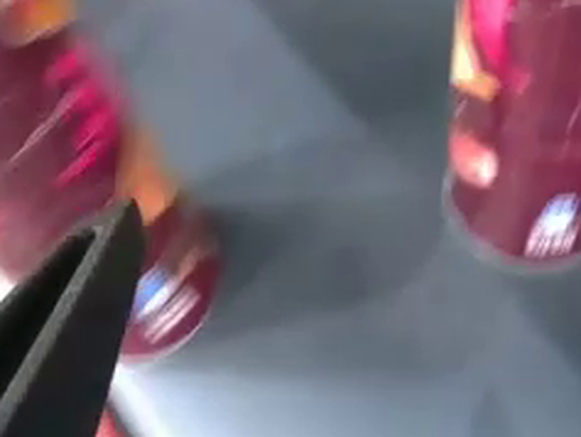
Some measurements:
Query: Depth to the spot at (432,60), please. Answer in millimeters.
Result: 337 millimeters
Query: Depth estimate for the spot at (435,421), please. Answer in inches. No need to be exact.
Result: 10 inches
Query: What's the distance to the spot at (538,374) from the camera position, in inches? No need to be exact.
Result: 10 inches
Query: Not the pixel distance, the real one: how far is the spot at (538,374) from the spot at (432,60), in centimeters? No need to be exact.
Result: 14 centimeters
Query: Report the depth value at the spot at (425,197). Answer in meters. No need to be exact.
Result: 0.30 meters
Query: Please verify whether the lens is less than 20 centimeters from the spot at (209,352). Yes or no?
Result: No
